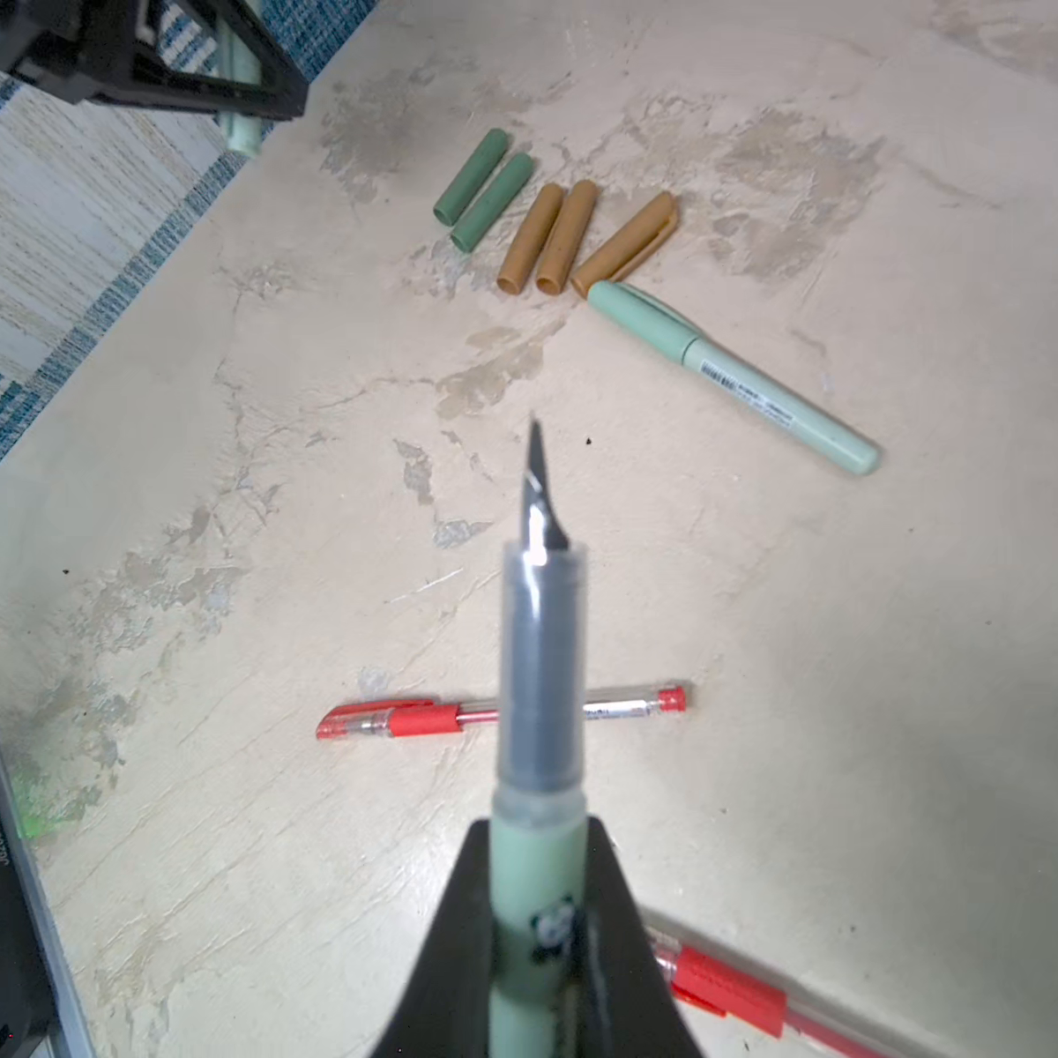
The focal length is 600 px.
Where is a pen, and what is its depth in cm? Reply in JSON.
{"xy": [623, 302], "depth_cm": 25.9}
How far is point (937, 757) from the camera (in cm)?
17.4
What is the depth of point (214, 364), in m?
0.378
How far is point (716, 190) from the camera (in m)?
0.277
